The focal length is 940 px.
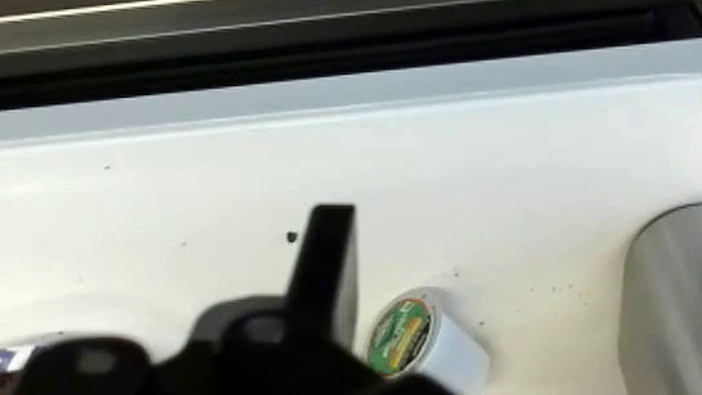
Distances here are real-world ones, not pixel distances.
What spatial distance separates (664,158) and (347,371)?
0.339 m

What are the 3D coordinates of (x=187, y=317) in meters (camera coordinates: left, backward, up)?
(0.080, -0.480, -0.059)

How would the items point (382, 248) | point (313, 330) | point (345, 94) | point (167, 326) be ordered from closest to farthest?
point (313, 330) < point (345, 94) < point (382, 248) < point (167, 326)

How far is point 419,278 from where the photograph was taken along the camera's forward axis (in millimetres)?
460

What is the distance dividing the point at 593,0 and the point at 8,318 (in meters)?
0.322

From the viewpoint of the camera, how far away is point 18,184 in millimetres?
439

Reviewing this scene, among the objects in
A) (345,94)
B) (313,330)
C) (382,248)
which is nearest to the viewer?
(313,330)

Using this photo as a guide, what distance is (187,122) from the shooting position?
422 mm

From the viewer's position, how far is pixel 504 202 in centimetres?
43.2

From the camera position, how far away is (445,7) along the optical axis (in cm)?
43.5

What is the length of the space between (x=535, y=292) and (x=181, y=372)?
361 millimetres

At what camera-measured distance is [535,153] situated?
16.40 inches

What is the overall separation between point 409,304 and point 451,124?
3.97 inches

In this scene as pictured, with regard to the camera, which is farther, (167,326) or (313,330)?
(167,326)

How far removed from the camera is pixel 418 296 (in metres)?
0.465

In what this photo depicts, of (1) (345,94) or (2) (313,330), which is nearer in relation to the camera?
(2) (313,330)

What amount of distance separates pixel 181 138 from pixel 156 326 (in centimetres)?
11.1

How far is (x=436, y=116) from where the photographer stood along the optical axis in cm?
40.9

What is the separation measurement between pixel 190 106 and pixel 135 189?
1.80 inches

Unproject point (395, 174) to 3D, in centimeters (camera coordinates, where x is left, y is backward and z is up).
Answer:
(-2.0, -42.7, 1.1)

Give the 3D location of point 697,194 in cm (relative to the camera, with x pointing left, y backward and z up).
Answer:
(-16.0, -42.4, 0.1)

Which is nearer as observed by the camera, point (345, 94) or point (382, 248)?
point (345, 94)

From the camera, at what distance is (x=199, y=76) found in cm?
46.6
